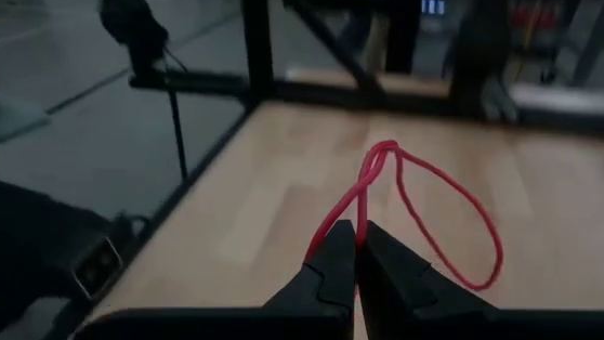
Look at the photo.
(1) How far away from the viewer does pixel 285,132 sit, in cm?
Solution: Depth: 57.2cm.
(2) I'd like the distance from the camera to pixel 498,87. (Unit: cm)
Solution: The depth is 55.9cm.
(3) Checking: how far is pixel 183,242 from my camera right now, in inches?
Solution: Approximately 15.2in.
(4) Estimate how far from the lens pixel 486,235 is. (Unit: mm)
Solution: 379mm, roughly.
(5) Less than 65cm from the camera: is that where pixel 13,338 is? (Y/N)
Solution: Y
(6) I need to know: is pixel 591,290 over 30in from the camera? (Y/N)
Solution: N
